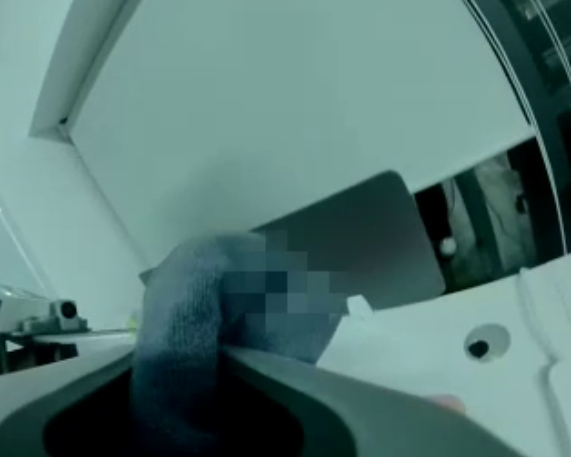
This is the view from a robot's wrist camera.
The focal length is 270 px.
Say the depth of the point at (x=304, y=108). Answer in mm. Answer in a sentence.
The distance between the lens and the point at (x=304, y=108) is 571 mm.
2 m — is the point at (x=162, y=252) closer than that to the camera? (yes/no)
yes
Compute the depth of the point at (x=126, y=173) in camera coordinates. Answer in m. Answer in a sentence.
From where the picture was taken, the point at (x=126, y=173) is about 0.847 m away.
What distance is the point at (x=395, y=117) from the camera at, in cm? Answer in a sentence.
In camera coordinates, the point at (x=395, y=117) has a depth of 52.6 cm.
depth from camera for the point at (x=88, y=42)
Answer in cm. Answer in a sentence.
The z-distance from the camera to the point at (x=88, y=42) is 59.0 cm.
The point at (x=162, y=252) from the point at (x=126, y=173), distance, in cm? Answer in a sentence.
Taking depth into account, the point at (x=162, y=252) and the point at (x=126, y=173) are 33.2 cm apart.
